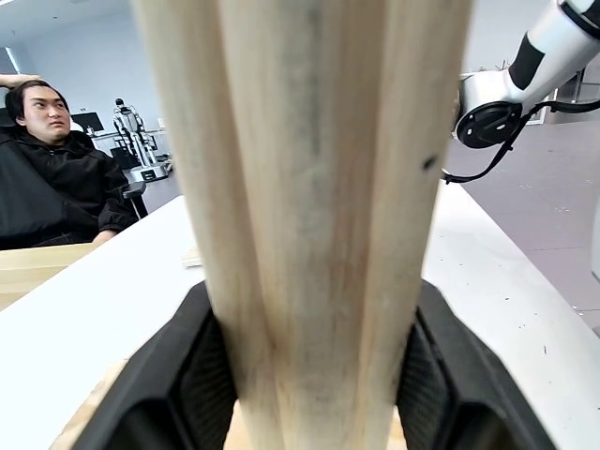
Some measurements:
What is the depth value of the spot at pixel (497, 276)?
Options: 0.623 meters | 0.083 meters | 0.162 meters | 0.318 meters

0.318 meters

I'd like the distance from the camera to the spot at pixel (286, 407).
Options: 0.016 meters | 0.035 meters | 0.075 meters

0.075 meters

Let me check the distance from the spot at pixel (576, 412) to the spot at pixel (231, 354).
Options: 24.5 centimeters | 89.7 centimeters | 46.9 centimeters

24.5 centimeters

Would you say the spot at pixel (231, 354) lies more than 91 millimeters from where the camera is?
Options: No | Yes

No

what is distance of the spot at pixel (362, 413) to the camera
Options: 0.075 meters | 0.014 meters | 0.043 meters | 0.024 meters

0.075 meters

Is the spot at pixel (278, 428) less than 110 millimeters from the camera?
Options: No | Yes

Yes

